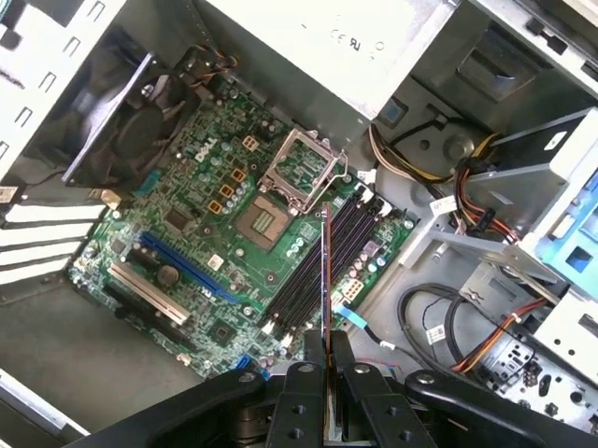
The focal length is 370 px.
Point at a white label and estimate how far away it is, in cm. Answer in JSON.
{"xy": [443, 205], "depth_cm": 32.0}
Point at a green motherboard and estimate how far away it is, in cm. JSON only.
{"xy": [202, 205], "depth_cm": 34.9}
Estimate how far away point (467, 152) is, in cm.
35.1
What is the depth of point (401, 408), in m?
0.089
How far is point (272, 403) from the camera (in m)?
0.103
